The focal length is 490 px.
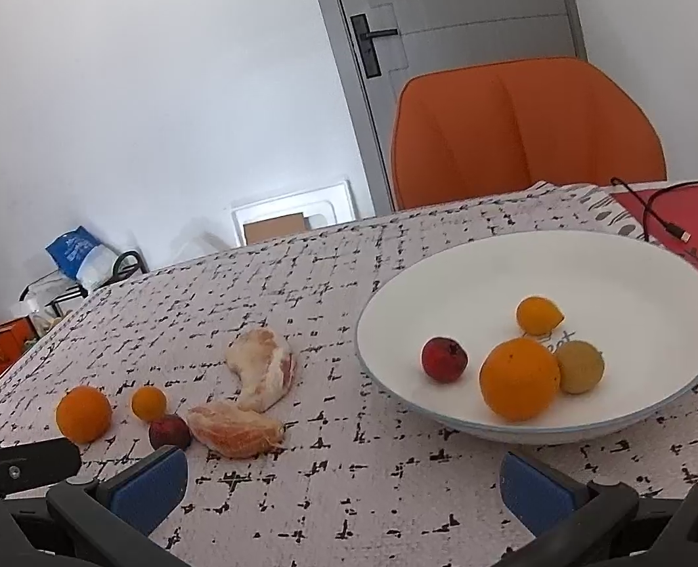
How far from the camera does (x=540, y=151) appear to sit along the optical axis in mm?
779

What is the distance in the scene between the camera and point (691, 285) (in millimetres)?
228

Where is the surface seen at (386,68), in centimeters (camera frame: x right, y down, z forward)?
(13.1, -75.6, 160.0)

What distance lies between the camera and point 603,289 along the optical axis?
0.28 metres

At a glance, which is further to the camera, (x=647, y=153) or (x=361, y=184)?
(x=361, y=184)

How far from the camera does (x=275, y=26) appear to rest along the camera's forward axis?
1.58m

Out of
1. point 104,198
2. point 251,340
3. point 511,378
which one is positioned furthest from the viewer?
point 104,198

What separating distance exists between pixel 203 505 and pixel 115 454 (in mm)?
99

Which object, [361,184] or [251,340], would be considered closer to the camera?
[251,340]

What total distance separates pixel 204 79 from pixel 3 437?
1.64m

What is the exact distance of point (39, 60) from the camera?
164.5cm

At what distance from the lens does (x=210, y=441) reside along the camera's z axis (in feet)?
0.83

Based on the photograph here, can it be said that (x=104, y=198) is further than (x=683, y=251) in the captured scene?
Yes

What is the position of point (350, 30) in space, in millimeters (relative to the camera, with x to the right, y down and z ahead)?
(10, -889, 1553)

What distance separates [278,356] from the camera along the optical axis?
0.31 m

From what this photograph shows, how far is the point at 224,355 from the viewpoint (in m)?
0.36

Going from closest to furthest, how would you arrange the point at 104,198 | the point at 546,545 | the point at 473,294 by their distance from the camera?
the point at 546,545 → the point at 473,294 → the point at 104,198

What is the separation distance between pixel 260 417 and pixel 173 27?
180.5cm

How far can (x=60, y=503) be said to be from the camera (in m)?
0.07

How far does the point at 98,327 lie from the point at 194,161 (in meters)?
1.44

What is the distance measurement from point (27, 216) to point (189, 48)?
1118 millimetres

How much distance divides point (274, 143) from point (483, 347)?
1.63 metres

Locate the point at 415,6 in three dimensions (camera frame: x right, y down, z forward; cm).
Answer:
(22.9, -97.0, 149.8)
